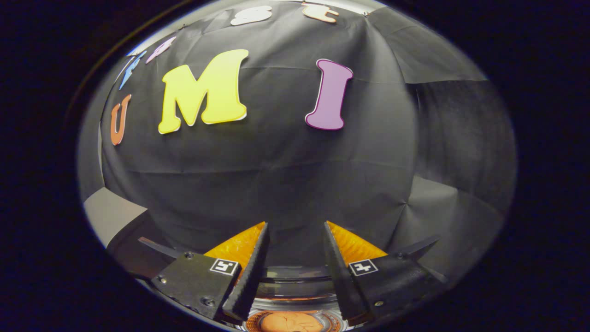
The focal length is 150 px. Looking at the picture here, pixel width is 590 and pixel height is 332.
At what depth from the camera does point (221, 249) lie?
0.085 meters

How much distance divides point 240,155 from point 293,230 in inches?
16.06

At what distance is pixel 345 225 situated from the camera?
57.7cm

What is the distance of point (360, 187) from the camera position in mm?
509

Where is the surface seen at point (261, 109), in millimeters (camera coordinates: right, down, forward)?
(-113, -201, 402)

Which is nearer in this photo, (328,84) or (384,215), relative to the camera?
(328,84)

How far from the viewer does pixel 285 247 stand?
61.0 centimetres

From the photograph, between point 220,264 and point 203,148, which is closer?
point 220,264

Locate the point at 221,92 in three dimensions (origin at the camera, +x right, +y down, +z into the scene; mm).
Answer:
(-236, -262, 351)

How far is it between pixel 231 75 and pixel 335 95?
1.116 ft

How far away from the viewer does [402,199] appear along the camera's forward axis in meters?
0.465

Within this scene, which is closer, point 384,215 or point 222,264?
point 222,264

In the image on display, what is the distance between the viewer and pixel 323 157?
1.596 ft

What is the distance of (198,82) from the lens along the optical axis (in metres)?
0.316

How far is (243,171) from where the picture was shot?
463mm

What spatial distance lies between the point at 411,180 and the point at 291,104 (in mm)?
534

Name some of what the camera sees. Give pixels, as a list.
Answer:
- clothes [291, 323]

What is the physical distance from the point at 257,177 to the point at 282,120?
0.735 feet
